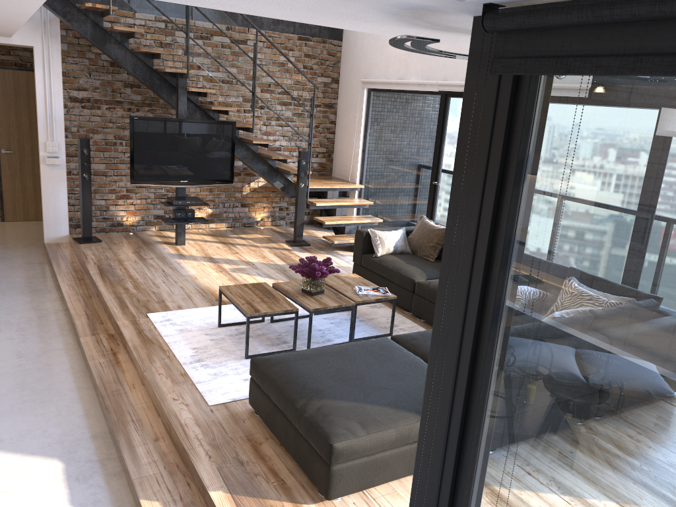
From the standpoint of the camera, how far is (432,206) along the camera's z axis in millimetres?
6991

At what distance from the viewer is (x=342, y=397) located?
303 centimetres

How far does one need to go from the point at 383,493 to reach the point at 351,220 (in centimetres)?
499

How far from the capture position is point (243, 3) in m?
1.31

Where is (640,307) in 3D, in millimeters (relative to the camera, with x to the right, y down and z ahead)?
(513, 77, 992)

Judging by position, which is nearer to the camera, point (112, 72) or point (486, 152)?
point (486, 152)

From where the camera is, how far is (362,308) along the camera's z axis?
5.46 metres

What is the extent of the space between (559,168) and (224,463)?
2495 mm

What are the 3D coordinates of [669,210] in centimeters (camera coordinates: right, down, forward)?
(53, -8, 94)

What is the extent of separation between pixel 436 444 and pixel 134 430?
2522 millimetres

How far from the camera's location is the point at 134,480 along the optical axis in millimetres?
3001

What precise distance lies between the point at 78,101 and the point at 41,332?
10.5 ft

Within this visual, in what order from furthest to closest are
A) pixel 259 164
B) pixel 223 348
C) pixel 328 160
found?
pixel 328 160
pixel 259 164
pixel 223 348

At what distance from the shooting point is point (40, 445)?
339cm

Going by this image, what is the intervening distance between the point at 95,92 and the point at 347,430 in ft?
19.0

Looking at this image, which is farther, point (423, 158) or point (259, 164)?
point (259, 164)

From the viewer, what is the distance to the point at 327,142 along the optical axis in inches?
341

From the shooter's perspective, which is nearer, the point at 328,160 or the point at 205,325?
the point at 205,325

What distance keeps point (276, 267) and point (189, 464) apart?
3.63m

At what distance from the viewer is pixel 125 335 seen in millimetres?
4466

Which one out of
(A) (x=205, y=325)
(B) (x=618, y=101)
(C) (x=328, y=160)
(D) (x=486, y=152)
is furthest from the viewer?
(C) (x=328, y=160)

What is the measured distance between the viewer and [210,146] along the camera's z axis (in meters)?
6.82

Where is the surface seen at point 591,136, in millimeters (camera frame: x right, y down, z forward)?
(454, -226, 1050)
